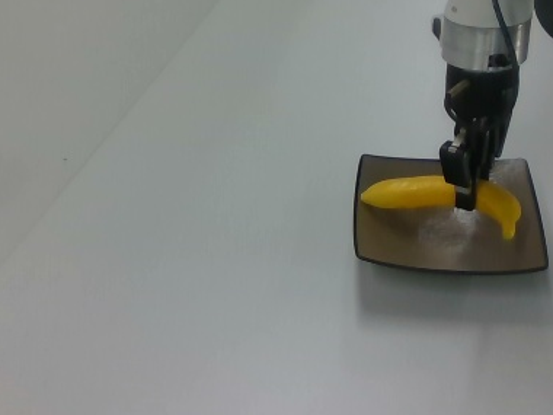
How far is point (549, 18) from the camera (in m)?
0.80
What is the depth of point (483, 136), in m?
0.97
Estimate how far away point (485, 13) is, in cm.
88.5
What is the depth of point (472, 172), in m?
0.99
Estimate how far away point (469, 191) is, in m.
1.01
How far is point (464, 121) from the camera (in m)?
0.95
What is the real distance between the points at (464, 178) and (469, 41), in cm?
15.5
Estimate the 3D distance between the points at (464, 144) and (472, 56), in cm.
11.2
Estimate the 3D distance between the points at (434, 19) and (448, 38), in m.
0.08
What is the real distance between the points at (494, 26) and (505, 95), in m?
0.08
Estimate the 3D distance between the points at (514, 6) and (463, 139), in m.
0.15
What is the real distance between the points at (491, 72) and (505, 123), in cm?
11.9
